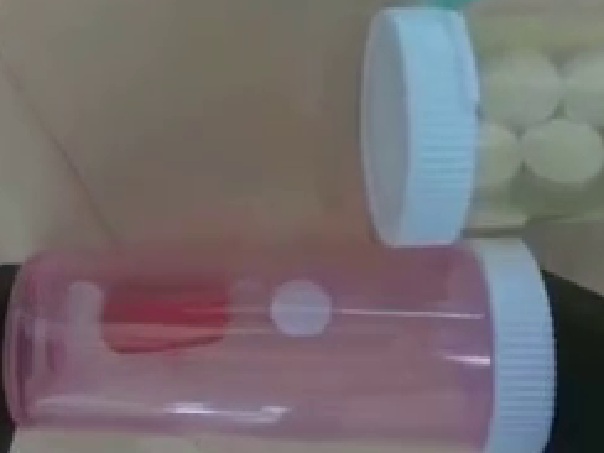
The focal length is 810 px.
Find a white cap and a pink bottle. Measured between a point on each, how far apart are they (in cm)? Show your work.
White cap: at (422, 80), depth ~ 8.0 cm
Pink bottle: at (372, 345), depth ~ 9.1 cm
Offset in the image plane ~ 2.9 cm
Depth offset = 9.1 - 8.0 = 1.1 cm
Distance = sqrt(offset in the image plane**2 + depth offset**2) = sqrt(2.9**2 + 1.1**2) = 3.1 cm
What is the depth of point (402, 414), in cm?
9.1
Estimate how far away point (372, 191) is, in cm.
9.9
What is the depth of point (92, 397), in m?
0.09
